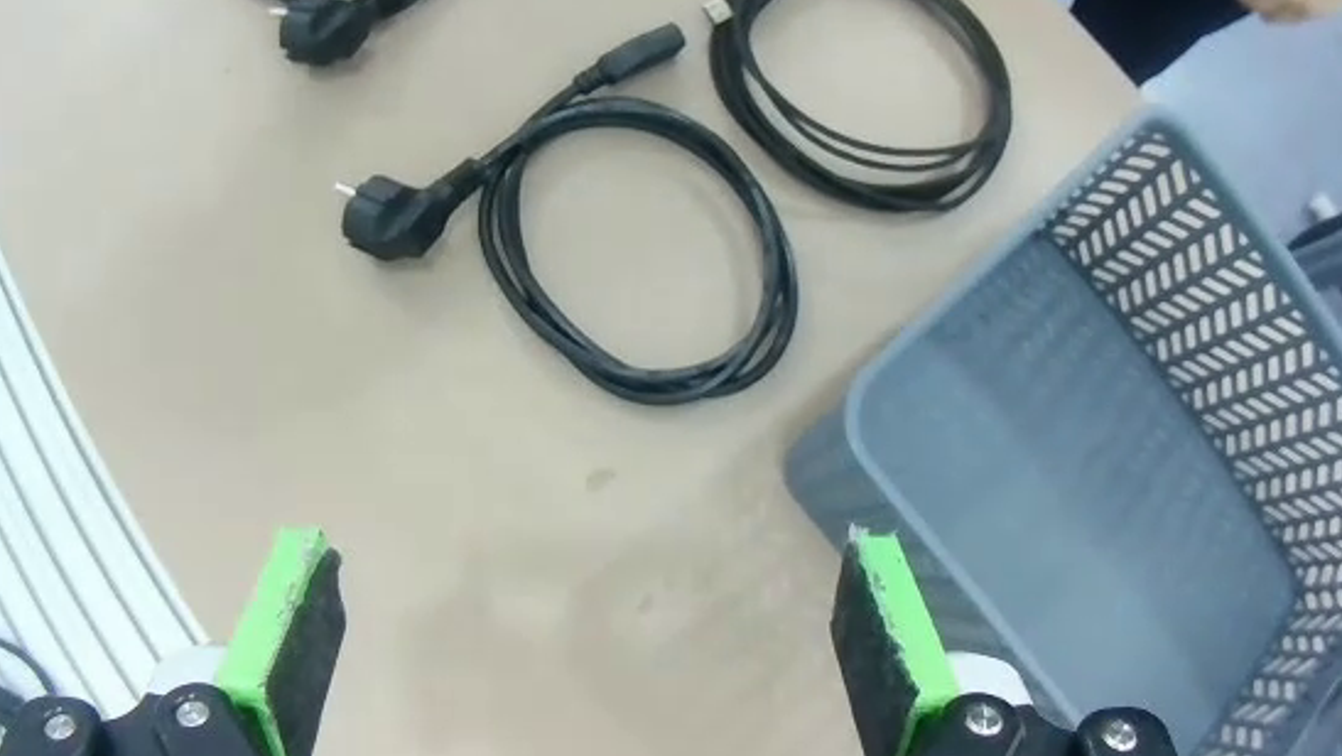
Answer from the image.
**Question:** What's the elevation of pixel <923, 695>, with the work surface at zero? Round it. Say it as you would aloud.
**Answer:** thirty centimetres

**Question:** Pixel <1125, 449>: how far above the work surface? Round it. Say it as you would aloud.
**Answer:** zero centimetres

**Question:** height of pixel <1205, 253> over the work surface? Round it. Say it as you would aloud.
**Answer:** nine centimetres

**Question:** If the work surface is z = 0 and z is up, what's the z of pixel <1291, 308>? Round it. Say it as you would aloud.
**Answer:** eleven centimetres

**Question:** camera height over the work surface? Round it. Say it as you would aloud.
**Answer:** forty centimetres

